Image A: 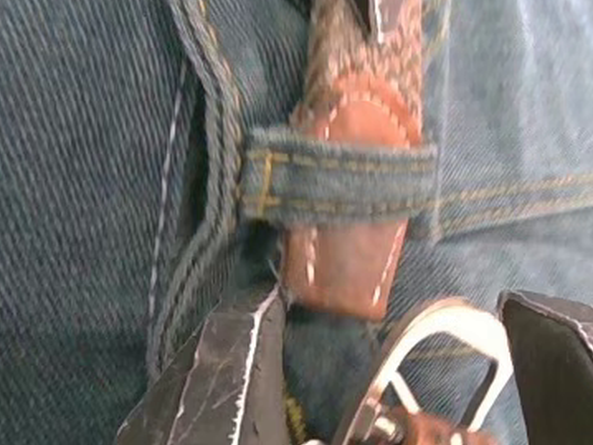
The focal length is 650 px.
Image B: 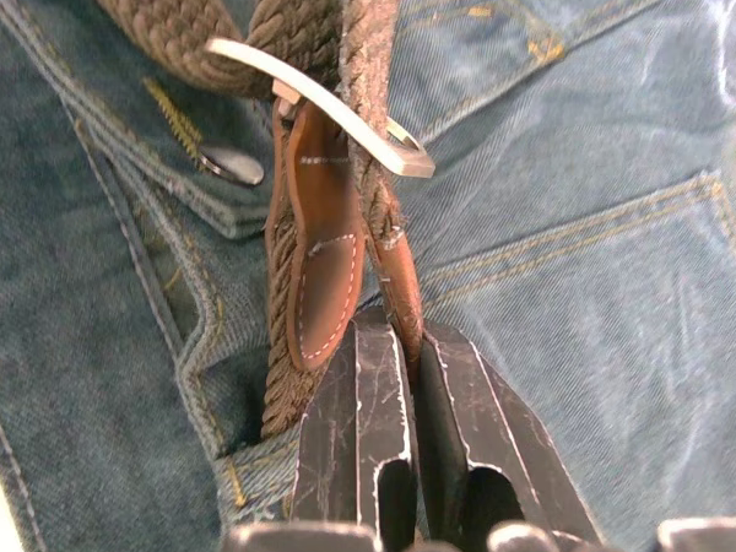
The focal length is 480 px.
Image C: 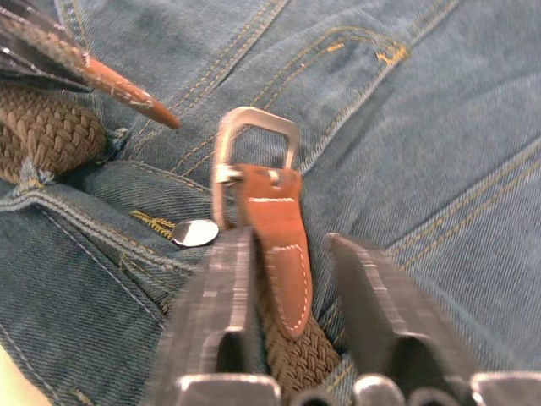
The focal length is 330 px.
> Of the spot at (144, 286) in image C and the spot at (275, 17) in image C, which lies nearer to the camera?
the spot at (144, 286) in image C
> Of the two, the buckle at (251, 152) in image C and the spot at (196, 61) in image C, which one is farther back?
the spot at (196, 61) in image C
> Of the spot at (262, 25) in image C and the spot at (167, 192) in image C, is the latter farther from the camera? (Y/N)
N
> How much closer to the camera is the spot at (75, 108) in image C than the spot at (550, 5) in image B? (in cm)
7.4cm
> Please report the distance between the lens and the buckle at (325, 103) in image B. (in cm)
about 8.3cm
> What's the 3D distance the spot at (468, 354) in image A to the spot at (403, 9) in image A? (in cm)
about 7.2cm
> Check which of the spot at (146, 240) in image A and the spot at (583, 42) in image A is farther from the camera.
the spot at (583, 42) in image A
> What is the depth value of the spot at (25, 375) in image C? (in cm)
about 11.4cm
